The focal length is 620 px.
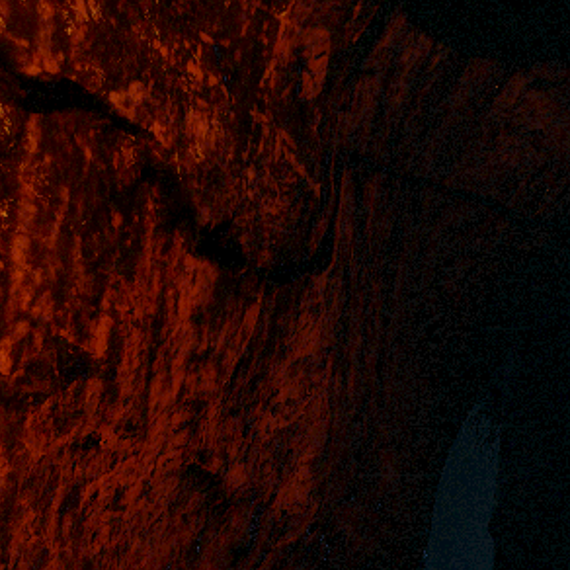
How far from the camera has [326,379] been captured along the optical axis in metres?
2.31

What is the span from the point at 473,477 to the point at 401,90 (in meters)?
7.41

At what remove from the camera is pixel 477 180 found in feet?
10.5

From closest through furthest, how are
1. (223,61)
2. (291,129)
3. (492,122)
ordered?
(223,61), (291,129), (492,122)

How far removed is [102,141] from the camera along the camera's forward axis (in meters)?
1.36

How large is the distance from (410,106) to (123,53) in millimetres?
1611

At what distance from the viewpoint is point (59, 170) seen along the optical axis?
4.16 feet

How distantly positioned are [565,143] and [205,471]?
2.37 m

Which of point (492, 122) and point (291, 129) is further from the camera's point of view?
point (492, 122)

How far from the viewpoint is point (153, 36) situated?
1.49 m

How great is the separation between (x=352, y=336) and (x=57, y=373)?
1504 millimetres

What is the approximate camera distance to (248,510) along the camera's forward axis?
199 centimetres

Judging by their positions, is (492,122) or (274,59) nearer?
(274,59)

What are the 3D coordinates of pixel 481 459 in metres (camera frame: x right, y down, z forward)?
(2.72, 2.52, 8.92)

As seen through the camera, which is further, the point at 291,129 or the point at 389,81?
the point at 389,81

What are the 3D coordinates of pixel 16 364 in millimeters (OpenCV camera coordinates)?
(-528, 157, 1161)

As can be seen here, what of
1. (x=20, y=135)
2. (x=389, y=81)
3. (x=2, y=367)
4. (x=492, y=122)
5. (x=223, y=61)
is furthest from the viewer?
(x=492, y=122)

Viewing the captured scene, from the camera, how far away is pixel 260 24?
1692 millimetres

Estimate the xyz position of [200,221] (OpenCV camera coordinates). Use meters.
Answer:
(-0.22, -0.15, 1.59)

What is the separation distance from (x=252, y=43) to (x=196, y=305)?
0.69 m

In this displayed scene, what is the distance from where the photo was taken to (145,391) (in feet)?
4.83

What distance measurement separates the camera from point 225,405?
181 centimetres

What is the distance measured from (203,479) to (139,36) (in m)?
1.18
